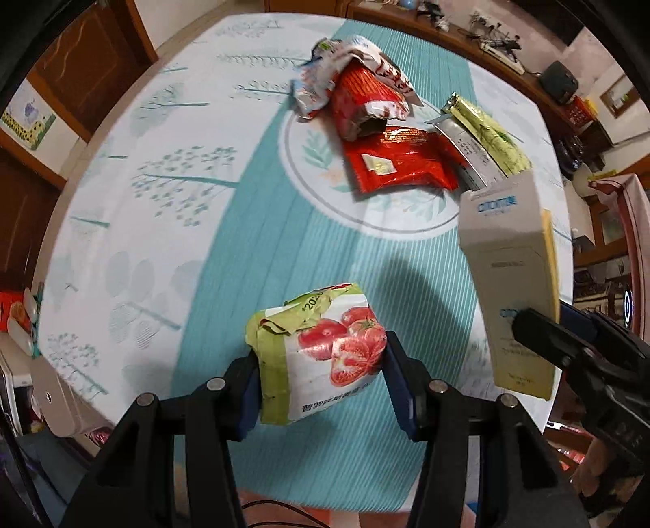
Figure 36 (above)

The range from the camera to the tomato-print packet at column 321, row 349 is 9.3 cm.
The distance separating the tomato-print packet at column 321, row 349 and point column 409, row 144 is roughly 20.2 cm.
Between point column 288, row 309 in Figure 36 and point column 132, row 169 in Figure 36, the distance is 24.8 cm.
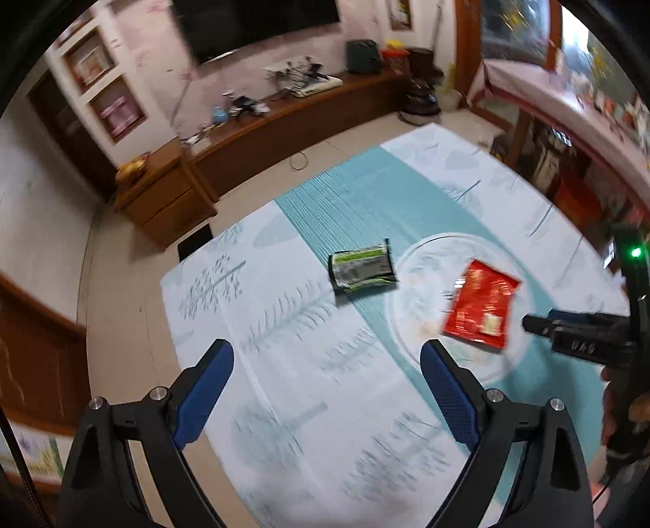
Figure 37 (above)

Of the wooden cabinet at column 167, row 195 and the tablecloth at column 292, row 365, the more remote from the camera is the wooden cabinet.
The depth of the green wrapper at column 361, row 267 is 29.9 cm.
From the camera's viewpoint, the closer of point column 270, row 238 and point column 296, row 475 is point column 296, row 475.
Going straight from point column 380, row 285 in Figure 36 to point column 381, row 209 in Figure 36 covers 6.4 cm.
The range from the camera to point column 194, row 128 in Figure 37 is 132.2 cm.
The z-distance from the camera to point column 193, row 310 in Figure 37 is 33.3 cm.
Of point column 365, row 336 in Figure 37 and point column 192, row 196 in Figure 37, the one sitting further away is point column 192, row 196 in Figure 37.
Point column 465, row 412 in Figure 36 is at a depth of 5.8 cm.
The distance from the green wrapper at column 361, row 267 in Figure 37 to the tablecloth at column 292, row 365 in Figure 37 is 14.1 cm.
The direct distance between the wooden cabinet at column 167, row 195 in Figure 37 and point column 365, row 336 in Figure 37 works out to 135.1 cm.
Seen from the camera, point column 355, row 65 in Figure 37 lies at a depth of 137.5 cm.
